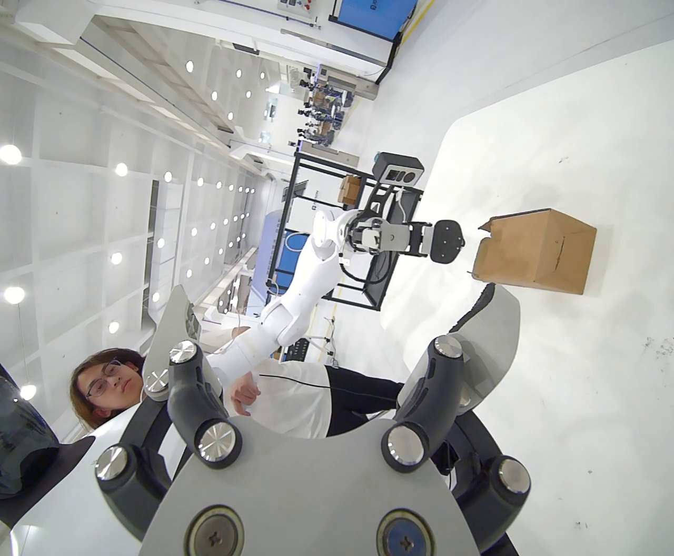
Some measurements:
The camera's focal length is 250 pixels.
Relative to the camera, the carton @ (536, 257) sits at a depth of 26.9 cm.
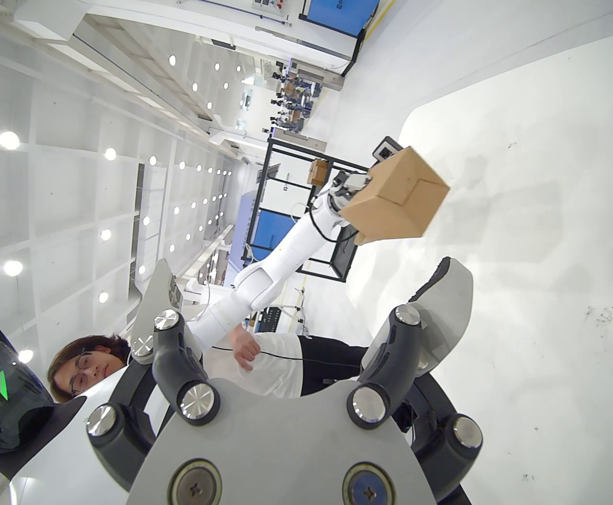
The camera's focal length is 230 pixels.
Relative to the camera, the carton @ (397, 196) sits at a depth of 26.5 cm.
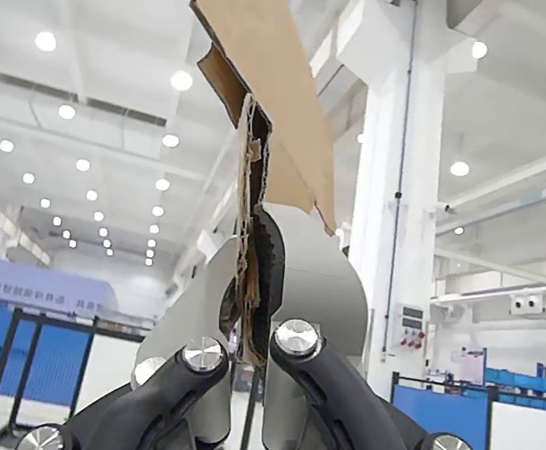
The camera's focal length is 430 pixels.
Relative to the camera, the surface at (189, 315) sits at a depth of 10.4 cm.
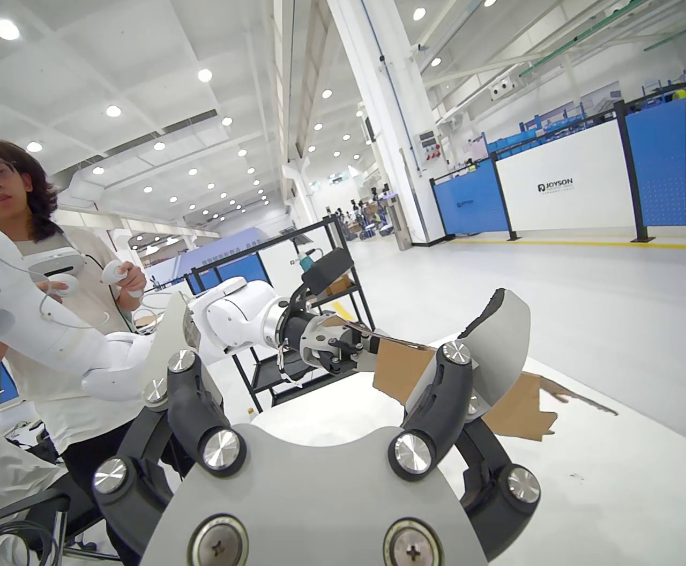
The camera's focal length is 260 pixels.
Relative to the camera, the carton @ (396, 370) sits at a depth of 27.2 cm.
